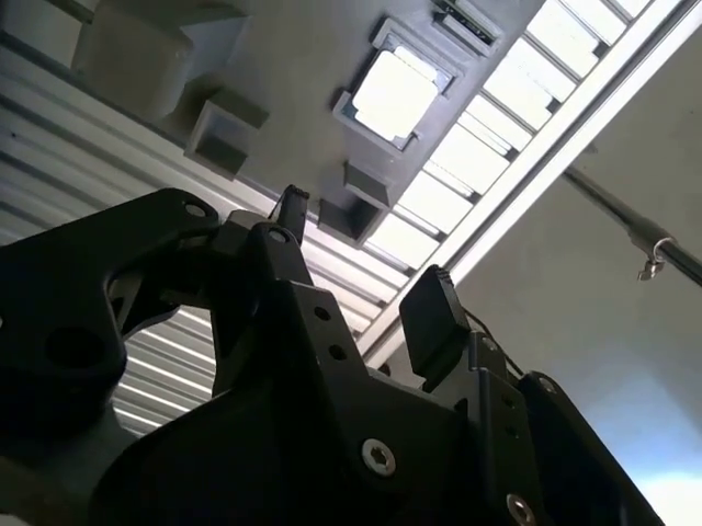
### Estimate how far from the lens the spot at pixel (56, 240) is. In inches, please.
~3.0 inches

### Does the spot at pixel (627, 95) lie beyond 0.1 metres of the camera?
yes

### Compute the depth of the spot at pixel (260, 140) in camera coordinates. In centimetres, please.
~29.3 centimetres

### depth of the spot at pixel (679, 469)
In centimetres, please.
~197.0 centimetres

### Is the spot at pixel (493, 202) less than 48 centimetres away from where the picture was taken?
yes

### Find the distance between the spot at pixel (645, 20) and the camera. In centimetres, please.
~26.2 centimetres

